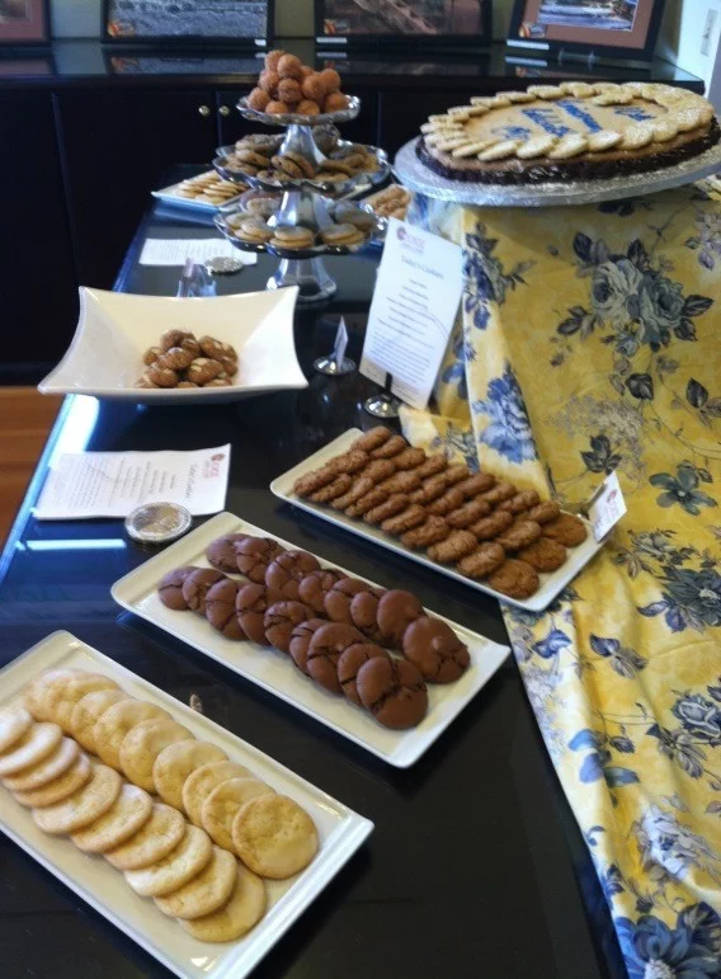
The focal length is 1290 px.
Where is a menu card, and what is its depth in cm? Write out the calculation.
Pixel: (133, 484)
Edge pixels: (42, 492), (227, 474)
Apparent span = sqrt((227 - 42)^2 + (492 - 474)^2) = 186 px
Actual span ≈ 20.2 cm
Depth = focal length * actual span / apparent span = 1290 * 20.2 / 186 = 140.1 cm
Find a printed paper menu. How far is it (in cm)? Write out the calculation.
Pixel: (411, 310)
Edge pixels: (399, 396), (424, 231)
Apparent span = sqrt((424 - 399)^2 + (396 - 231)^2) = 167 px
Actual span ≈ 19.1 cm
Depth = focal length * actual span / apparent span = 1290 * 19.1 / 167 = 147.5 cm
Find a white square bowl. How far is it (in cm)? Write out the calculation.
Pixel: (152, 316)
Edge pixels: (38, 385), (292, 337)
Apparent span = sqrt((292 - 38)^2 + (385 - 337)^2) = 258 px
Actual span ≈ 32.1 cm
Depth = focal length * actual span / apparent span = 1290 * 32.1 / 258 = 160.5 cm
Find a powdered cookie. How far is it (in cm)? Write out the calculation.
Pixel: (81, 804)
Edge pixels: (42, 829), (119, 777)
Apparent span = sqrt((119 - 42)^2 + (829 - 777)^2) = 93 px
Actual span ≈ 7.6 cm
Depth = focal length * actual span / apparent span = 1290 * 7.6 / 93 = 105.4 cm
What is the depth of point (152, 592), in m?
1.25
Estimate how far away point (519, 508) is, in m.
1.32
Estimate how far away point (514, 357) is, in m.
1.39
